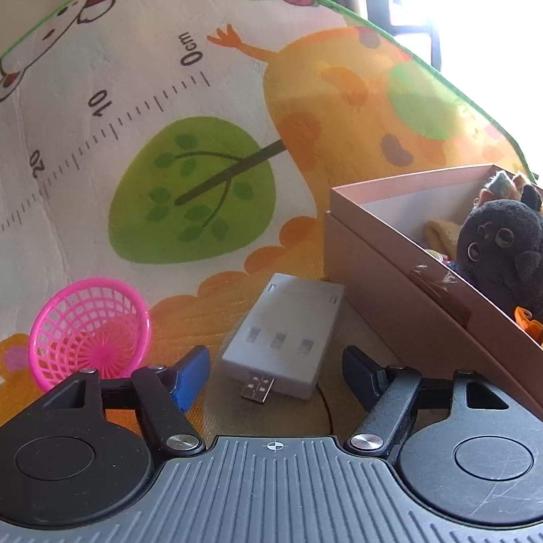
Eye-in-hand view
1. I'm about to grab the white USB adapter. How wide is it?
1.9in.
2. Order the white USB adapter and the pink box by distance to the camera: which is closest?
The pink box.
